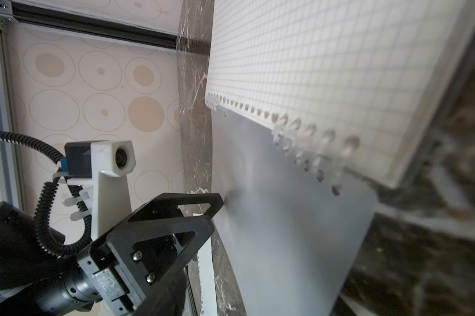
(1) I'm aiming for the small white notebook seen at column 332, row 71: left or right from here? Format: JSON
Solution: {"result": "right"}
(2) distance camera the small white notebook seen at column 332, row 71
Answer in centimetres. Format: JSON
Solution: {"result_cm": 6.9}
